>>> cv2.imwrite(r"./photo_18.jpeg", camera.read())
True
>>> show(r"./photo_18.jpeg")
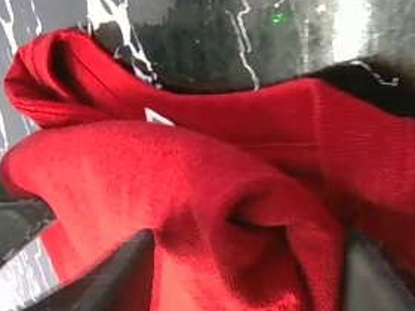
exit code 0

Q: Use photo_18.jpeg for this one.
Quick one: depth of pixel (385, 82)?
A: Roughly 13.4cm from the viewpoint.
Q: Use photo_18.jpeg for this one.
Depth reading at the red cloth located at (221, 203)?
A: The camera is 13.1cm from the red cloth located at (221, 203).
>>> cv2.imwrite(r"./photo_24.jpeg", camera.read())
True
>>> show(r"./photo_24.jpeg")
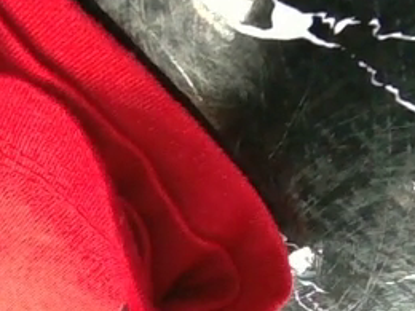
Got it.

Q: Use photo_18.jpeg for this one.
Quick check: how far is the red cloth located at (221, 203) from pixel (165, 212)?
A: About 2.8cm.
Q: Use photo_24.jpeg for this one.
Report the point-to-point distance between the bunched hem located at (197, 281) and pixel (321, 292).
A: It comes to 2.6cm.
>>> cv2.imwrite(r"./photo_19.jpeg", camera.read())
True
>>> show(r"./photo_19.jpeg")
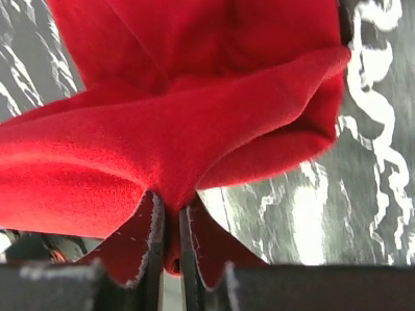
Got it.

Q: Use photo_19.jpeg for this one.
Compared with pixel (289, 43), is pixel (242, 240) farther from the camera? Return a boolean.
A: False
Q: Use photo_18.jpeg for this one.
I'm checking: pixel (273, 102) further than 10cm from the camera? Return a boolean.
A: True
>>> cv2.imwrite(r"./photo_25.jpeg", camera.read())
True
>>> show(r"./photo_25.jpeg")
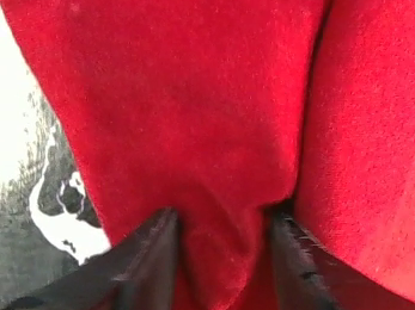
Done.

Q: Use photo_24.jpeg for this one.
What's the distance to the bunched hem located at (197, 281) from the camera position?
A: That's 12.6cm.
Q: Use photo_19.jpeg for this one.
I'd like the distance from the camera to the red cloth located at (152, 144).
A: About 15.0cm.
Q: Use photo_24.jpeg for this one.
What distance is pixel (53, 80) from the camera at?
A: It's about 11.1cm away.
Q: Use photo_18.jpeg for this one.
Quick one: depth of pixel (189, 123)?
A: It's 19.0cm away.
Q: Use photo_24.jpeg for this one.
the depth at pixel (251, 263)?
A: Maybe 12.2cm.
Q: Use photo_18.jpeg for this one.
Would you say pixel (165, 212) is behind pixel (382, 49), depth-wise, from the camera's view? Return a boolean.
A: True
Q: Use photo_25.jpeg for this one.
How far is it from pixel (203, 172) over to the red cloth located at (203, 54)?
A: About 3.3cm, straight-line.
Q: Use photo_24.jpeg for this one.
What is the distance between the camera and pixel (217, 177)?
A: Depth: 11.5cm.
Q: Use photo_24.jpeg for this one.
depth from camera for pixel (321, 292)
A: Looks like 12.8cm.
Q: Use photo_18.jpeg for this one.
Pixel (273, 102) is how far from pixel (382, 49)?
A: 3.4cm or so.
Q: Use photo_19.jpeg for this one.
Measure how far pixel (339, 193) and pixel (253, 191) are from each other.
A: Estimated: 6.9cm.
